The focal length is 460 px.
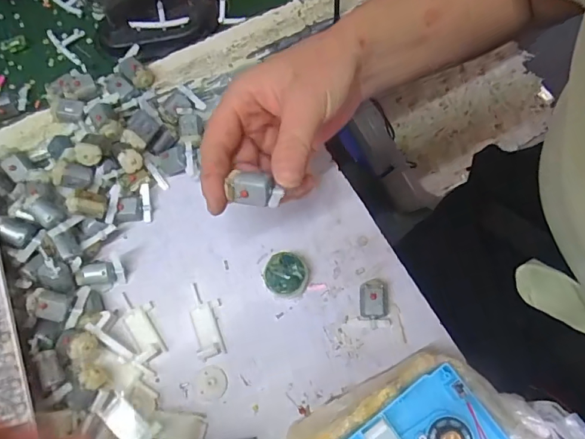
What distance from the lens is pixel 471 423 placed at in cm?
28.4

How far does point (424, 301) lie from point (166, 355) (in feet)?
0.655

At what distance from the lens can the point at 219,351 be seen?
342mm

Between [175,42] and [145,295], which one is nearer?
[145,295]

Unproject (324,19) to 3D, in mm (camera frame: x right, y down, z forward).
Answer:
(31, -192, 439)

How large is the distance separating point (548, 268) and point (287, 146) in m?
0.248

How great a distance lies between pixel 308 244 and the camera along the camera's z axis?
37.0 cm

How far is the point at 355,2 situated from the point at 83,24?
0.884ft

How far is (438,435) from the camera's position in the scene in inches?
11.21

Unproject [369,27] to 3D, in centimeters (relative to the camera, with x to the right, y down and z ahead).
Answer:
(5.1, -12.8, 30.2)

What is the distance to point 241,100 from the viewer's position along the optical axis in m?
0.285

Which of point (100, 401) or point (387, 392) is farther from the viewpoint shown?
point (100, 401)

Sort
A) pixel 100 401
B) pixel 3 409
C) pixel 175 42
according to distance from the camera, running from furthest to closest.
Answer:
1. pixel 175 42
2. pixel 100 401
3. pixel 3 409

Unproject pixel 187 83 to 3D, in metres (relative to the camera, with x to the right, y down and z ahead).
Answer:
(-0.094, -0.122, 0.417)

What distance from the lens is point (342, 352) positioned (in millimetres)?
340

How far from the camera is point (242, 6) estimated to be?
18.06 inches

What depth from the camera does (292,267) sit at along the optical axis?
347mm

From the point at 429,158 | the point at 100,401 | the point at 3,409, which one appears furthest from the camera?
the point at 429,158

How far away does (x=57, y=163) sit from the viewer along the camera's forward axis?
36.1 cm

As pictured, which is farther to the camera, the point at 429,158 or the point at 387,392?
the point at 429,158

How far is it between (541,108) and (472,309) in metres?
0.762

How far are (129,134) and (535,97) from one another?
948 millimetres

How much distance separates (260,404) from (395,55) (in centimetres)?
26.9
